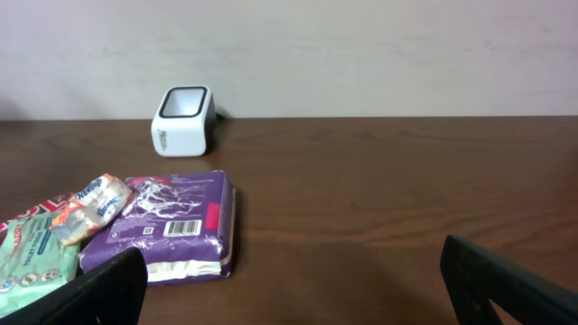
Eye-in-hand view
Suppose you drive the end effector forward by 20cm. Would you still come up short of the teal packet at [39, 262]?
Nope.
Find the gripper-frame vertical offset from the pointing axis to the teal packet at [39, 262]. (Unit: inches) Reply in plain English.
The TCP, moving up or down in the gripper frame to center on the teal packet at [39, 262], needs to go 5.0in down.
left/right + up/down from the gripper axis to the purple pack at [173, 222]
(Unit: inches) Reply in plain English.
The alignment correction needed for the purple pack at [173, 222] in the end effector's frame is 4.2in left and 3.7in down.
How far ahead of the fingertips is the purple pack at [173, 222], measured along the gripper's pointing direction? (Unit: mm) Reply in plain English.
Along the gripper's pointing direction, the purple pack at [173, 222] lies ahead of the fingertips by 153mm.
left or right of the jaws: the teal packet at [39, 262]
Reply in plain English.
The teal packet at [39, 262] is positioned to the gripper's left.
